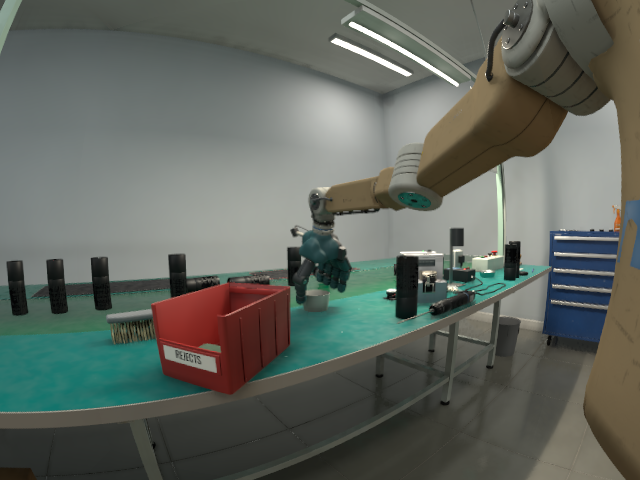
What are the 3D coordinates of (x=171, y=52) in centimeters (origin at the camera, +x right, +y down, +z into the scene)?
(-141.5, -178.6, 234.3)

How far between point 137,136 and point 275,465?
2593mm

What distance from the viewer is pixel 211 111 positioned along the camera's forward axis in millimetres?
2637

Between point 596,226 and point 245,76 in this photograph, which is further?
point 245,76

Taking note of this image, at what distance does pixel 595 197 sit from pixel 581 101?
2.820 m

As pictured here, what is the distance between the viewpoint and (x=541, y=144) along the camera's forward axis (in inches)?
10.15

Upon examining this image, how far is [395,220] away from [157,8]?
11.756 ft

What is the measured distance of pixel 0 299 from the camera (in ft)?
2.357

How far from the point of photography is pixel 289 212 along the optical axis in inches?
124.89

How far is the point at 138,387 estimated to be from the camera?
38.5 centimetres

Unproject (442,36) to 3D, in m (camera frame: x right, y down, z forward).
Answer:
(1.210, -2.010, 2.439)

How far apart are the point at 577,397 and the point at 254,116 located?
3508mm

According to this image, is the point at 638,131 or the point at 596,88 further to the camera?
the point at 596,88

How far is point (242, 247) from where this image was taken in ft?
9.443

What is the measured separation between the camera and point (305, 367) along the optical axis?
1.663 feet

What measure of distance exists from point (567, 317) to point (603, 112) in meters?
1.834

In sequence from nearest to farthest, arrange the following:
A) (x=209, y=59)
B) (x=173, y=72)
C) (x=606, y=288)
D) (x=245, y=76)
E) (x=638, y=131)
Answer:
(x=638, y=131), (x=606, y=288), (x=173, y=72), (x=209, y=59), (x=245, y=76)

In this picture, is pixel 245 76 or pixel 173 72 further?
pixel 245 76

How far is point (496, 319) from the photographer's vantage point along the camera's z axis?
1.827m

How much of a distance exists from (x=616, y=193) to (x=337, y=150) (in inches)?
117.84

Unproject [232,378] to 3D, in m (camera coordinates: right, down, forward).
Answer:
(-0.125, 0.198, 0.401)

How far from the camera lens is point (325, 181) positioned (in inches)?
135.16

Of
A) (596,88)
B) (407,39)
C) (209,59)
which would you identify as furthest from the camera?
(209,59)
